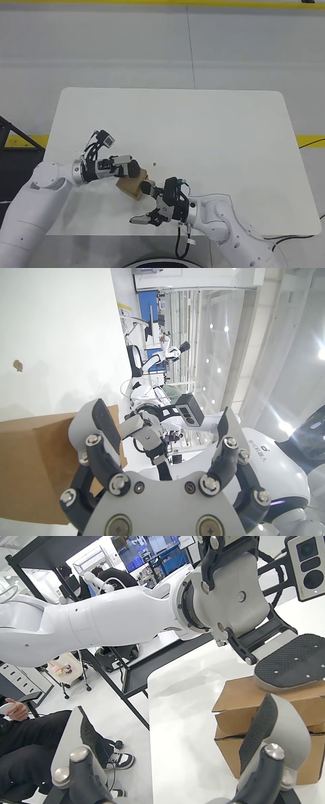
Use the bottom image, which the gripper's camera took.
The depth of pixel (298,720) is 7.0 cm.
Relative to the brown carton near (235,701), pixel (306,593) is further back by 3.4 cm.
The brown carton near (235,701) lies at a distance from pixel (240,689) of about 1.9 cm.
